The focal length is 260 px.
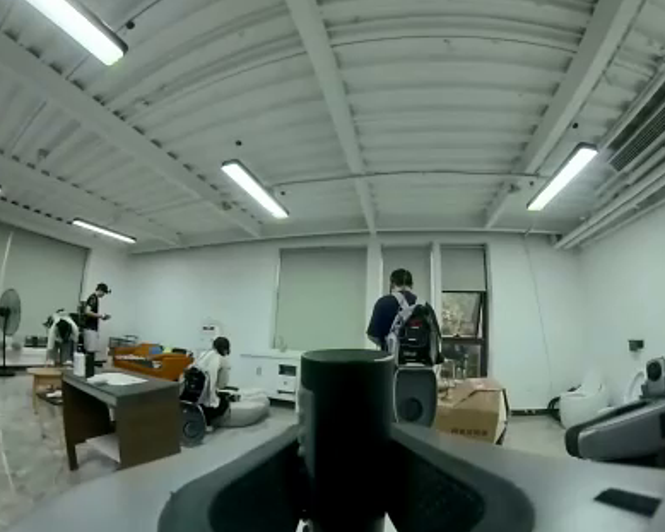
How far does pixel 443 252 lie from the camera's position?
388.3 centimetres

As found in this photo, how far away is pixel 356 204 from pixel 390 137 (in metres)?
1.36

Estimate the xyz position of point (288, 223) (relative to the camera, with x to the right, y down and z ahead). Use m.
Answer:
(-0.727, -0.707, 4.206)

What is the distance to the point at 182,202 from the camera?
348.1 cm

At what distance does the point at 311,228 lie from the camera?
13.385 feet

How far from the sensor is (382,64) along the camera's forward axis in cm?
153.7

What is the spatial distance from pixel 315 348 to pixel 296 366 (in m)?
0.58

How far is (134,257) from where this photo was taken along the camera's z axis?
5038 millimetres

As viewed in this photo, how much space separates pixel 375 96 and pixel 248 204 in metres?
2.38

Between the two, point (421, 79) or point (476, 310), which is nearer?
point (421, 79)

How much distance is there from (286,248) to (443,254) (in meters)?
2.60

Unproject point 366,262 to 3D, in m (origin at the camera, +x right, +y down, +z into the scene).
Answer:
(0.536, -0.058, 4.034)

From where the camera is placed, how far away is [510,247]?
3.49 metres

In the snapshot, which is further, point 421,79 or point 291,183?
point 291,183

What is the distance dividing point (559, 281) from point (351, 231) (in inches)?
130.60

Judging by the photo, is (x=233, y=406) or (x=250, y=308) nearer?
(x=233, y=406)

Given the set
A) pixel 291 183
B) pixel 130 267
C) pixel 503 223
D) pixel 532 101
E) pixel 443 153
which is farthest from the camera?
pixel 130 267

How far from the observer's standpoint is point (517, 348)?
10.090 feet

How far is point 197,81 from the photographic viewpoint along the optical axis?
5.373ft

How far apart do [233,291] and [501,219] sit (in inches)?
175.74

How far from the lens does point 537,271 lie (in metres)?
3.27

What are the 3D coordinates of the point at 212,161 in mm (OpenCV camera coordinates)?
(-1297, -1162, 2633)

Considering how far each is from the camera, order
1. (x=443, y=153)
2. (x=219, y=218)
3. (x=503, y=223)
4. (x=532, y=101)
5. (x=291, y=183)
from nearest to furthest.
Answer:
1. (x=532, y=101)
2. (x=443, y=153)
3. (x=291, y=183)
4. (x=503, y=223)
5. (x=219, y=218)
